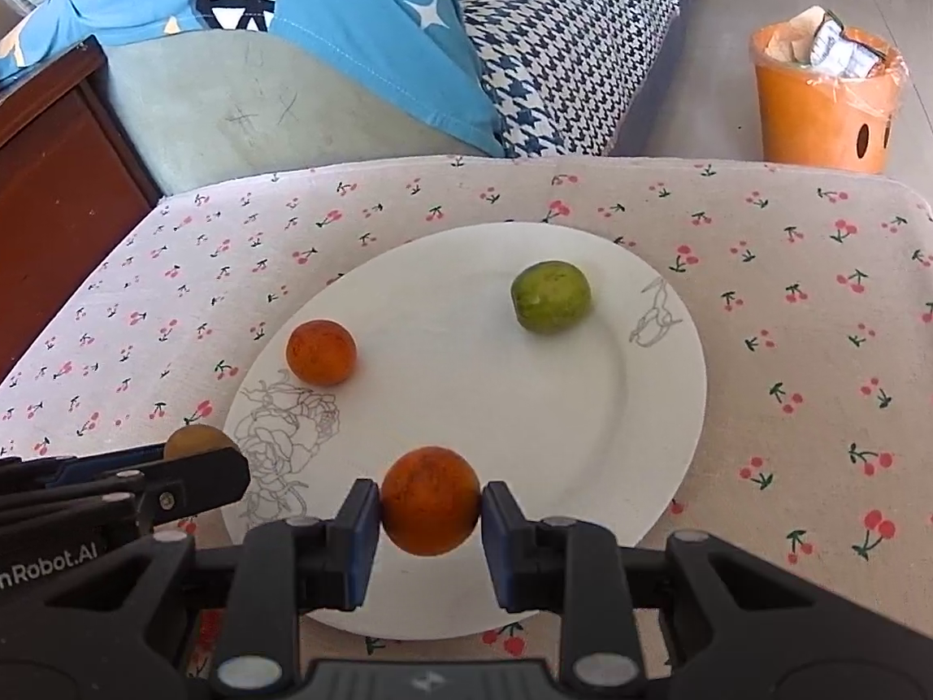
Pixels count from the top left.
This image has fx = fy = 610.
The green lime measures 32 mm across.
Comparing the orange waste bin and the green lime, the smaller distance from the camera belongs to the green lime.
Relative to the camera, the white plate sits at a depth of 220 mm.
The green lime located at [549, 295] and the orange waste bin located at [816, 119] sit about 530 mm from each other.
